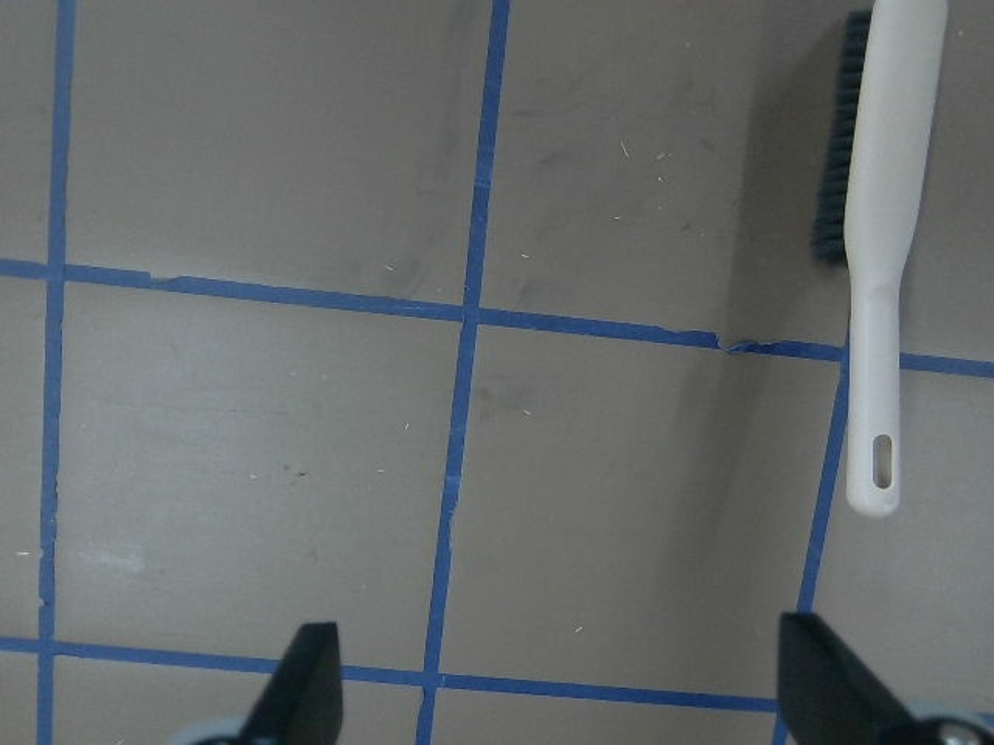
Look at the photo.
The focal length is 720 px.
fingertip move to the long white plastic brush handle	190 mm to the right, 184 mm up, 229 mm forward
